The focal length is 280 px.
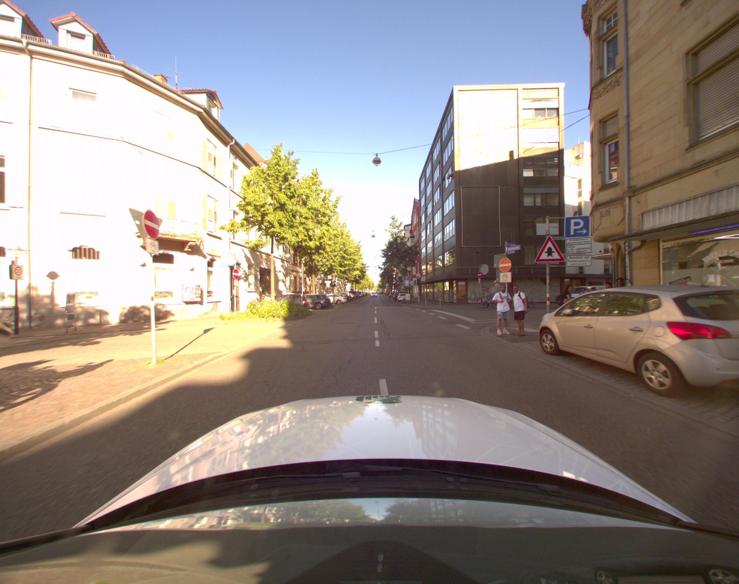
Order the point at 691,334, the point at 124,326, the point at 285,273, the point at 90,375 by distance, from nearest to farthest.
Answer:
the point at 691,334
the point at 90,375
the point at 124,326
the point at 285,273

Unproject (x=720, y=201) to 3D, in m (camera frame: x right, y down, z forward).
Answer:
(8.34, -2.12, 6.67)

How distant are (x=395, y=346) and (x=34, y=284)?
699 inches

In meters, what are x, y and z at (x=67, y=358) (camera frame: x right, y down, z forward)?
(-7.48, 1.65, 6.74)

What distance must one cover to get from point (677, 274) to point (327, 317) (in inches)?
588

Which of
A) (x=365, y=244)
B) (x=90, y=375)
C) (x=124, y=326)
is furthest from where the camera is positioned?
(x=365, y=244)

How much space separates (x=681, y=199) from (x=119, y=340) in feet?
58.4

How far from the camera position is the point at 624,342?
182 inches

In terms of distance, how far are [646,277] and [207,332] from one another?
50.5ft

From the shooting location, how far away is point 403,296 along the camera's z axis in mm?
45397

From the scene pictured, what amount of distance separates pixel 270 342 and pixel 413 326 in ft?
20.0

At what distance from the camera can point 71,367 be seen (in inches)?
230

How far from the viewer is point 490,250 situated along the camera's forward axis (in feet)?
95.6

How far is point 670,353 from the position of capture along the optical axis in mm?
3916

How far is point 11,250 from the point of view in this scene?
11251 mm

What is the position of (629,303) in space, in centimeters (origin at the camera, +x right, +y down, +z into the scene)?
(466, 24, 505)

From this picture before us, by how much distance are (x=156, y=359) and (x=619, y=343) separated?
9.32m

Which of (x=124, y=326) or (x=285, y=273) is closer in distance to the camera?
(x=124, y=326)

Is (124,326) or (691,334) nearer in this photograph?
(691,334)

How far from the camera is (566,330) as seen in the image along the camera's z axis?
240 inches

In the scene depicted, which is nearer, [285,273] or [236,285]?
[236,285]

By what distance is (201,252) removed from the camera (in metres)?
17.9

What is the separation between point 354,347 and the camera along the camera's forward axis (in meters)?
7.63
